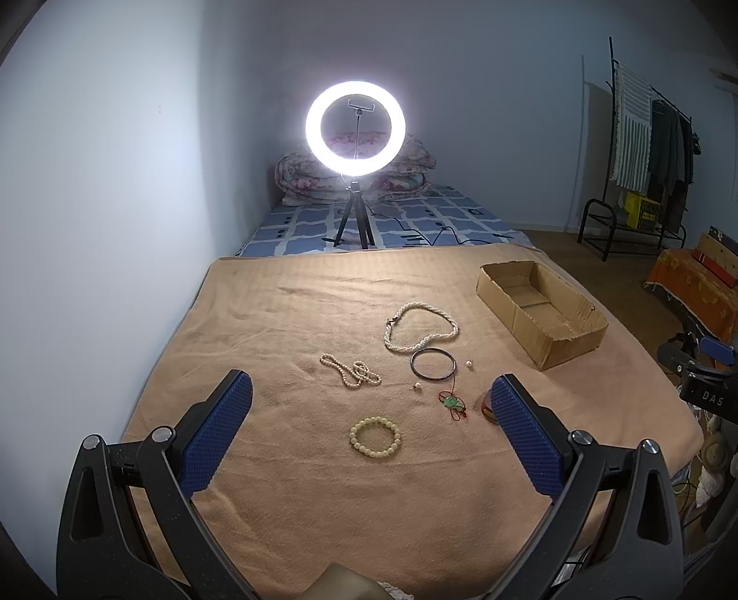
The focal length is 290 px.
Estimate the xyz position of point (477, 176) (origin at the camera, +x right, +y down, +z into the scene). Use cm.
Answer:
(73.9, -82.9, 174.0)

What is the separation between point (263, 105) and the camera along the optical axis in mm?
1009

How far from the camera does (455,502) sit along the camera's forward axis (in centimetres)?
25.0

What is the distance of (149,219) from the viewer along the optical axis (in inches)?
16.12

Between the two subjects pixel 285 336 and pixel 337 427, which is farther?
pixel 285 336

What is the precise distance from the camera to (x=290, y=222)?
3.573 feet

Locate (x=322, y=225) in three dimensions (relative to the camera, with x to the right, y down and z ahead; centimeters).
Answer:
(-16.7, -26.8, 101.8)

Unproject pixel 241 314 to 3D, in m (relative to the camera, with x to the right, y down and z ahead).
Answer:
(-0.257, 0.029, 0.544)

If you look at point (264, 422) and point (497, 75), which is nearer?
point (264, 422)

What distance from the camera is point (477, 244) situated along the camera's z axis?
0.865 metres

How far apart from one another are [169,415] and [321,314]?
0.329m

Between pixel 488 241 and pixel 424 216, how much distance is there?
32.0 cm

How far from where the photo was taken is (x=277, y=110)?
4.071 ft

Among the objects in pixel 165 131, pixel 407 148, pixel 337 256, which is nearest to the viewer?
pixel 165 131

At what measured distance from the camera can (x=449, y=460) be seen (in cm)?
29.6

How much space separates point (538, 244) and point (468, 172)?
701 mm

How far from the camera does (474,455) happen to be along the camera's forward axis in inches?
11.66

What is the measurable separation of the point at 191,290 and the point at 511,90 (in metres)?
2.094

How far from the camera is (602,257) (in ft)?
5.151

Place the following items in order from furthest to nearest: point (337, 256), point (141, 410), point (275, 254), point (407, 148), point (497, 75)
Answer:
1. point (497, 75)
2. point (407, 148)
3. point (275, 254)
4. point (337, 256)
5. point (141, 410)

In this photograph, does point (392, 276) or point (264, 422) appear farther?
point (392, 276)

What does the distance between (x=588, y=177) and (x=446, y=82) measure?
142.7 centimetres

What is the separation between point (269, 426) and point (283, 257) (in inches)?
20.03
